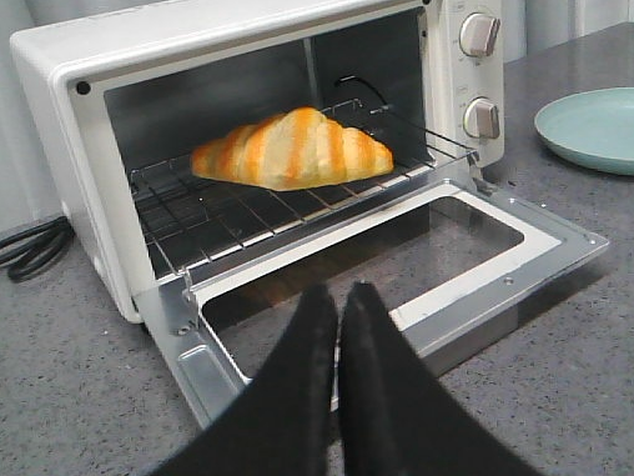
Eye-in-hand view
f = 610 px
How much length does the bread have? 14.0 cm
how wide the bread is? 5.8 cm
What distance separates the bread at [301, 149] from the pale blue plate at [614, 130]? 38.4 cm
